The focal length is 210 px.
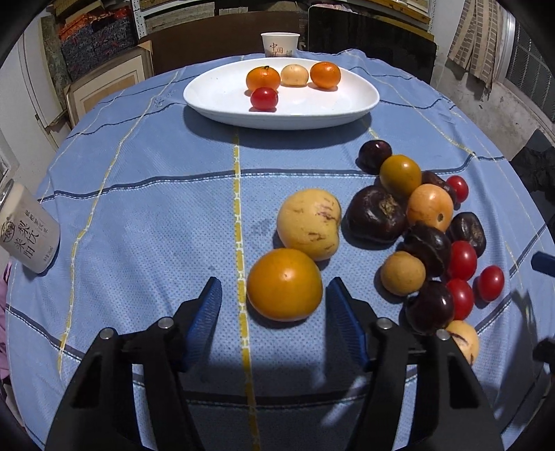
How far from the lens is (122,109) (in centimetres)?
28.7

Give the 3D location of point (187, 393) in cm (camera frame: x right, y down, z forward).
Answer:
(-5.0, 9.5, 8.8)

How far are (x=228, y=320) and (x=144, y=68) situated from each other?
4.275 feet

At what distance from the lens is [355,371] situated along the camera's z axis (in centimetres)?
9.6

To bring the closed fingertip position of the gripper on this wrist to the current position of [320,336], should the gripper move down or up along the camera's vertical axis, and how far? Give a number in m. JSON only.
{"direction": "down", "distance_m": 0.027}

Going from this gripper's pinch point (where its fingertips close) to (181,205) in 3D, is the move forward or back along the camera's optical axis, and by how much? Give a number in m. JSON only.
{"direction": "forward", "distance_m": 0.027}

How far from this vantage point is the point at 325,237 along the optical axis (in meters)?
0.108

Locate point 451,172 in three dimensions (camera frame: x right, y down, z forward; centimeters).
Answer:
(22.1, -7.1, 19.0)

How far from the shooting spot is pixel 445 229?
127mm

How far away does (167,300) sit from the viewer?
11.7cm

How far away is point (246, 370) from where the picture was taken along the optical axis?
99 mm

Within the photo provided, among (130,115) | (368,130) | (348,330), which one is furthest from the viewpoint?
(130,115)

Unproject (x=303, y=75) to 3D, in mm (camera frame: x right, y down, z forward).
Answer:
(43, -227, 255)

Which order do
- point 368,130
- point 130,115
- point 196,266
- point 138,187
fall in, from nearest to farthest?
point 196,266
point 138,187
point 368,130
point 130,115

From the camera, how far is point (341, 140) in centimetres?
20.3

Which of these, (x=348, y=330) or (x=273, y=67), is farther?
(x=273, y=67)

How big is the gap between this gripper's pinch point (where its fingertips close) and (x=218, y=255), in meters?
0.041

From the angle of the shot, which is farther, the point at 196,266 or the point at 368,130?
the point at 368,130

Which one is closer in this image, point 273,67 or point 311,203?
point 311,203

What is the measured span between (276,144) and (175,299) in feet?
0.528

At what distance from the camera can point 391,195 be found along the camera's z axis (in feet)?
0.496

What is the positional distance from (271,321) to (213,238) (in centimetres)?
6.8

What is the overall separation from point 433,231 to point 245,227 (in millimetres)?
127

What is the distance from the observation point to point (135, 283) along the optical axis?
0.122 metres

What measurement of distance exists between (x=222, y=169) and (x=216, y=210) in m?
0.044

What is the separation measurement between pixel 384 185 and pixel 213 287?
0.477 feet

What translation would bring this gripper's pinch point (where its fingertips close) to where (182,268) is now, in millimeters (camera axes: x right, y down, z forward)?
(-61, -8, 1)
